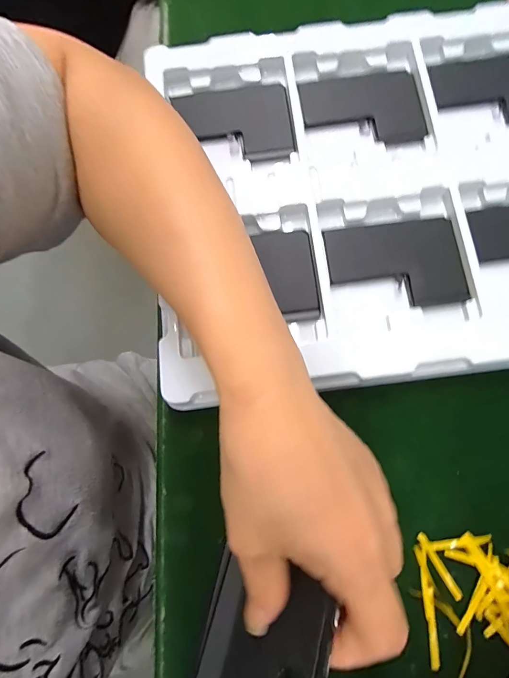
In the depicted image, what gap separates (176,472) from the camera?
0.769 ft

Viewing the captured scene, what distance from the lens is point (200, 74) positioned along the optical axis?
0.298 metres

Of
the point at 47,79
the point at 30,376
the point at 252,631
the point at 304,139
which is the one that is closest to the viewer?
the point at 252,631

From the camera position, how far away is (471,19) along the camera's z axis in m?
0.279

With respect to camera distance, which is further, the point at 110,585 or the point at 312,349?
the point at 110,585

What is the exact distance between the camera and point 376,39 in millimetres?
283

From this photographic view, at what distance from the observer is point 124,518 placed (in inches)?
11.66

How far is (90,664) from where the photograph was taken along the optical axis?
0.222 m

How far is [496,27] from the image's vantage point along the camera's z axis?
0.274 metres

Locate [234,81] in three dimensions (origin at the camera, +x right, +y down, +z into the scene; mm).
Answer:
(-11, -198, 298)

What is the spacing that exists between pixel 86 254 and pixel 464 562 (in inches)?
35.56

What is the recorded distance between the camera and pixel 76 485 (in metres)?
0.221

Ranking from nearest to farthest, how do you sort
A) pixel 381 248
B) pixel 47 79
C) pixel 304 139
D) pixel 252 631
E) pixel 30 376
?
1. pixel 252 631
2. pixel 47 79
3. pixel 30 376
4. pixel 381 248
5. pixel 304 139

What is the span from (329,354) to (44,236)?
0.179 meters

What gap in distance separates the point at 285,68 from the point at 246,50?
0.105 feet

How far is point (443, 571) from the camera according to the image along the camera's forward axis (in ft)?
0.638

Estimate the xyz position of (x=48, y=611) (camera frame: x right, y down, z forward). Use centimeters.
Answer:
(-10.8, 14.8, 20.3)

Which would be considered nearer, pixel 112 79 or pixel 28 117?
pixel 28 117

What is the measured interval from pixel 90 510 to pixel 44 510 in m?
0.032

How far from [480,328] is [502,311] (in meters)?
0.021

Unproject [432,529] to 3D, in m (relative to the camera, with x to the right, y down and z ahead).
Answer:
(0.109, 0.116, 0.203)

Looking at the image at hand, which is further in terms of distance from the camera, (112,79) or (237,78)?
(237,78)

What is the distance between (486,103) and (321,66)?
130 mm
